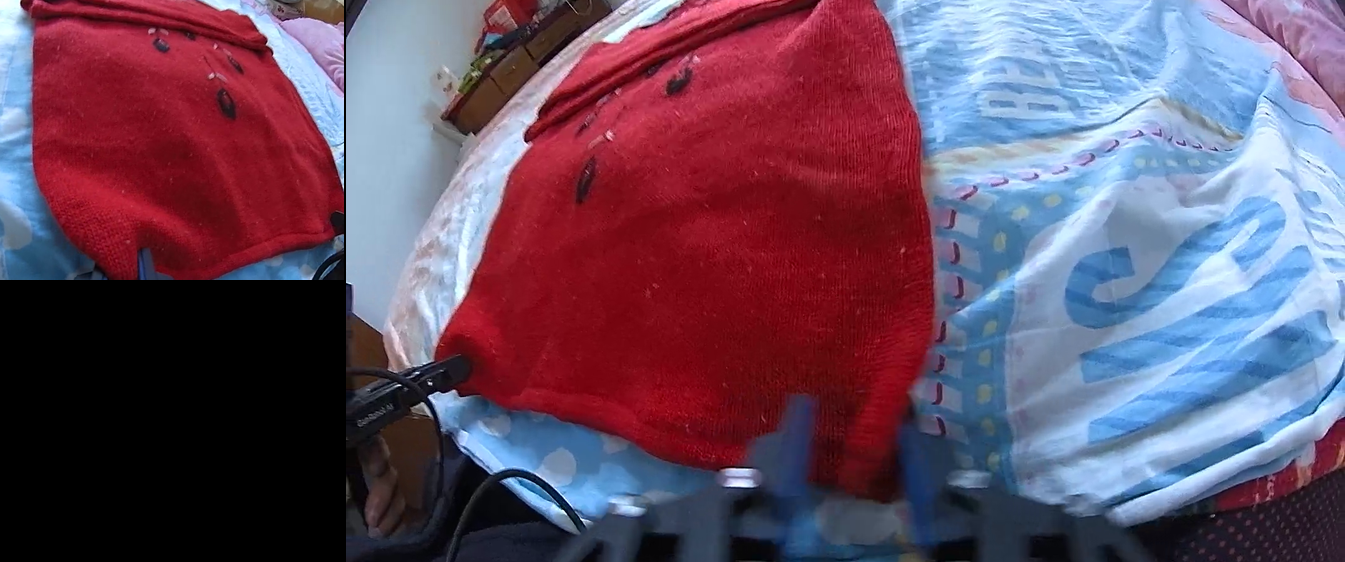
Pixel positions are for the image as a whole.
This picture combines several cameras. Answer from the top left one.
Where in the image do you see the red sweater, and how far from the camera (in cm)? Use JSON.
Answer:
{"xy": [163, 144], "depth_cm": 15.9}

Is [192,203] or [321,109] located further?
[321,109]

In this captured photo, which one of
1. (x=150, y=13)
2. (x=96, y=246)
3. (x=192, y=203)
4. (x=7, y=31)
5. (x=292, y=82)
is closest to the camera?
(x=96, y=246)

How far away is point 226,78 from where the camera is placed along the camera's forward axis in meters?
0.247

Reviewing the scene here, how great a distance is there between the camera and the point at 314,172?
0.832 feet

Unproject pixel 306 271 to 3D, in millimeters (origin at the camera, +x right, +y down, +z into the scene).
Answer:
(144, 119, 192)

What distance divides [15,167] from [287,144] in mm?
250

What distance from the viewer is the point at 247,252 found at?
163 mm

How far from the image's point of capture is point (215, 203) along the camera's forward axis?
16.1 centimetres

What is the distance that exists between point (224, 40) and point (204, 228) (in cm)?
26.6

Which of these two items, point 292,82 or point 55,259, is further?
point 292,82

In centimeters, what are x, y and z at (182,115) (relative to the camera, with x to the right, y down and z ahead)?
(0.8, -1.8, 18.2)

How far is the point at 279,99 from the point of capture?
28.9cm

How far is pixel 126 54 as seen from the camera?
194 mm

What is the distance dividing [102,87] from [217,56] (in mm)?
162

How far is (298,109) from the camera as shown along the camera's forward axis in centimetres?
30.6

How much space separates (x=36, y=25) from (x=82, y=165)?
0.159 meters

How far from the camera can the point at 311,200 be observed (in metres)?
0.227
